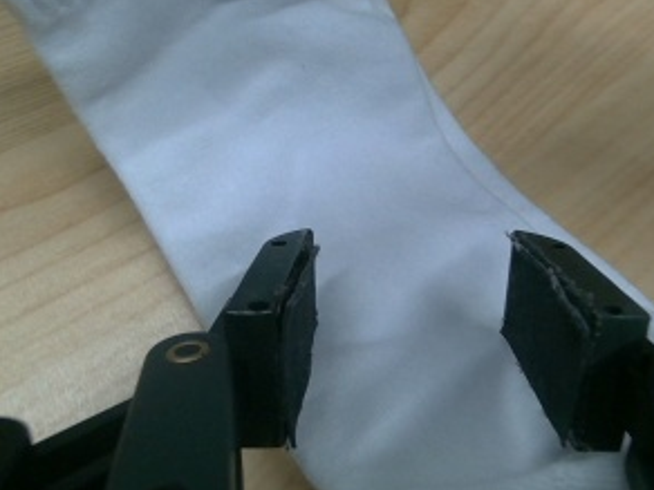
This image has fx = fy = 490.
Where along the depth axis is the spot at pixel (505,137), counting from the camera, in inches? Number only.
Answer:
6.0
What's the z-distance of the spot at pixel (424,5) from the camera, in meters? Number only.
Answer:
0.184
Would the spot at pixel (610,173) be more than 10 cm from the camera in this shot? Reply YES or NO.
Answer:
YES
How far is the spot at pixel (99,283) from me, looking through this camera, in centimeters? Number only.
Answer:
11.6
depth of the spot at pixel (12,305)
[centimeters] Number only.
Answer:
11.2
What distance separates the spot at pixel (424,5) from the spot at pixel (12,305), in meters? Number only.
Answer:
0.167
